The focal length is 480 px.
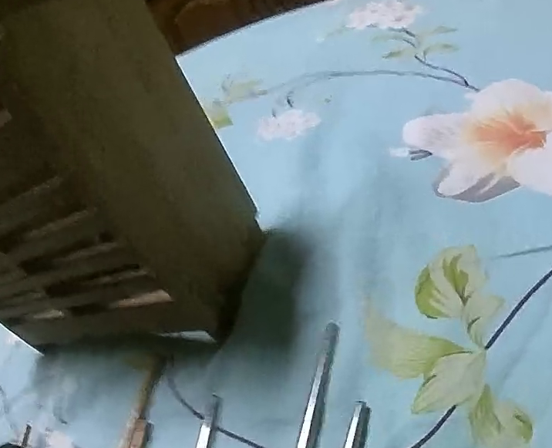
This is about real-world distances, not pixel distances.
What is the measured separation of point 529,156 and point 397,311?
0.298 feet

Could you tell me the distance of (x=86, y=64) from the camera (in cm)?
13.2

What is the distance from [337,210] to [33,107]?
129mm

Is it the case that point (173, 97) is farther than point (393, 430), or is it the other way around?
point (173, 97)

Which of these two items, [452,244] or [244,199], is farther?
[244,199]

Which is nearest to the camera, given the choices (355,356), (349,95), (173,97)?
(355,356)

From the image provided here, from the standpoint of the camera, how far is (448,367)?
0.129m

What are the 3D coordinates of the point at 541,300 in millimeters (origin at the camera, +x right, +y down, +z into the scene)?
(82, 21, 130)

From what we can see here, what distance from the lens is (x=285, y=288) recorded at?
0.182 metres

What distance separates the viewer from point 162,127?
0.529 feet

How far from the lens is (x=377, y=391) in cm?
13.4

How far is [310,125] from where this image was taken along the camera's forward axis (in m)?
0.263

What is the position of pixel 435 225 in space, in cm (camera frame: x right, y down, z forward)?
(5.9, -0.1, 17.1)

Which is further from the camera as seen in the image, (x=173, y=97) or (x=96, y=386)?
(x=96, y=386)

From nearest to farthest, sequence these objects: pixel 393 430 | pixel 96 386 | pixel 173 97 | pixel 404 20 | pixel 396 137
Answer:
pixel 393 430, pixel 173 97, pixel 96 386, pixel 396 137, pixel 404 20

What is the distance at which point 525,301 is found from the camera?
132mm

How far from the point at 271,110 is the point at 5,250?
18.1 centimetres

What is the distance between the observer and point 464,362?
128 mm

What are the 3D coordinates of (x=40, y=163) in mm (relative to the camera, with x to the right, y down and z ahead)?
(-70, -22, 129)

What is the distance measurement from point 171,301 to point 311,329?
0.173 ft

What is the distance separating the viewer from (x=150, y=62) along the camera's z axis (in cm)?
15.7

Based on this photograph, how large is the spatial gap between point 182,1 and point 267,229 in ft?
4.005

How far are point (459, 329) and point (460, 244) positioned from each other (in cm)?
3.6
